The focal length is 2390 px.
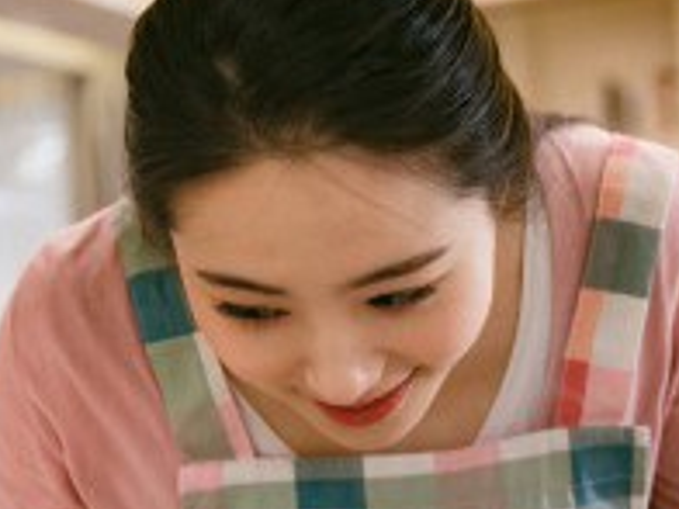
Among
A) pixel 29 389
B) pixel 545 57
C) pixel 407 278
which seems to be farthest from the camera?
pixel 545 57

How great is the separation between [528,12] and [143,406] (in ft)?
20.1

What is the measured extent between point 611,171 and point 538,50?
6.19 meters

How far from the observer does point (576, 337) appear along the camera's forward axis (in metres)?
1.24

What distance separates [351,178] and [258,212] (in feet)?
0.14

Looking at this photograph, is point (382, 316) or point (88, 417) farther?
point (88, 417)

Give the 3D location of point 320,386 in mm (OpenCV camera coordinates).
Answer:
(-8, 58, 1057)

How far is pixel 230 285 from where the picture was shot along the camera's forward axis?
41.5 inches

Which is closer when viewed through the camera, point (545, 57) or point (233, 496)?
point (233, 496)

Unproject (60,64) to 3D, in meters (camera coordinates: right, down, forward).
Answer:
(-0.93, -0.64, 8.06)

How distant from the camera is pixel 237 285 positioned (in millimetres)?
1052

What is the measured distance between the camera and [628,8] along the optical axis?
23.9 feet

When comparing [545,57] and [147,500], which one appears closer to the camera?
[147,500]

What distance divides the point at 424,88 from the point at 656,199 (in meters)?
0.21

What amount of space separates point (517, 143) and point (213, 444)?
0.23 m

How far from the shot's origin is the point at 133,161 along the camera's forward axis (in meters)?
1.13

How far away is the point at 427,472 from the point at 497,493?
4 centimetres

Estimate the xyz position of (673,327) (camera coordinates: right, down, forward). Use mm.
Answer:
(177, 38, 1260)

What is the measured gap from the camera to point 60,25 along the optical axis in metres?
7.34

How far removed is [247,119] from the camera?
1.05 meters

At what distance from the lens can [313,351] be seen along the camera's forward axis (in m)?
1.05

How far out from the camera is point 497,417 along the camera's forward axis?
4.14ft

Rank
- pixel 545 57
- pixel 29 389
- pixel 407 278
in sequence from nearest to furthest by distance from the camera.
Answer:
pixel 407 278 < pixel 29 389 < pixel 545 57
